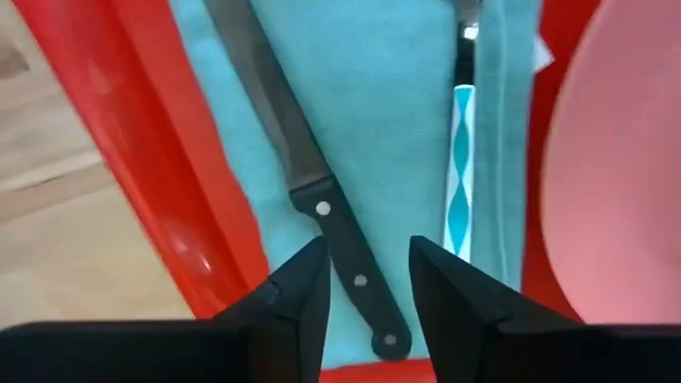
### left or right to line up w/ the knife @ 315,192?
left

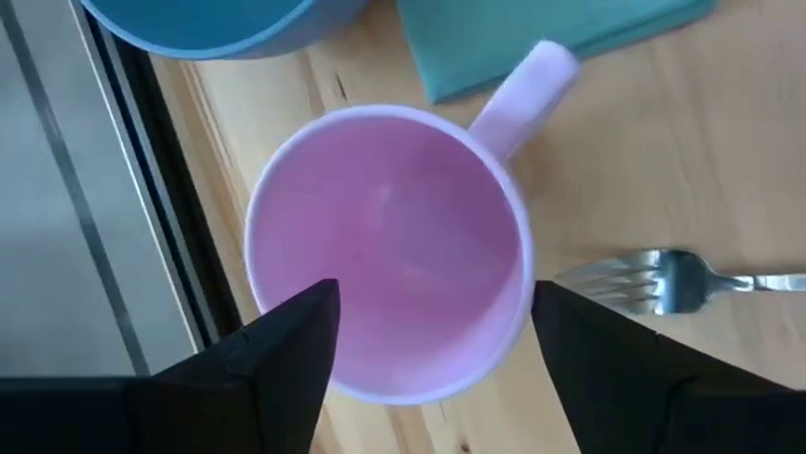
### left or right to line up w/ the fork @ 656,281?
right

